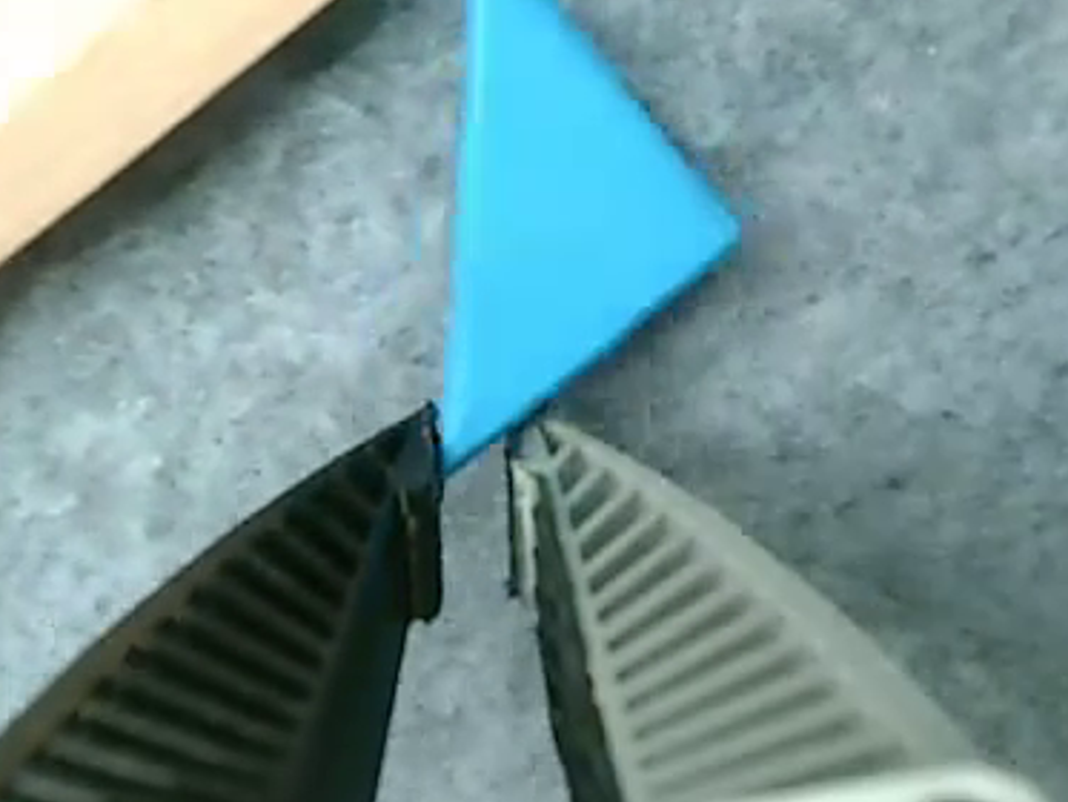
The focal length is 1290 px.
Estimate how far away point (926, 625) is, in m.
0.143
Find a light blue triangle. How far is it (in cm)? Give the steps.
Location: (565, 204)
Edge pixels: (454, 195), (732, 212)
Apparent span = √((732 - 454)² + (212 - 195)²) = 279 px
Physical span ≈ 2.4 cm
Distance = focal length × physical span / apparent span = 1290 × 2.4 / 279 = 11.1 cm
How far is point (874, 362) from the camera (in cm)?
12.7
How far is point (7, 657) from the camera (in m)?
0.150
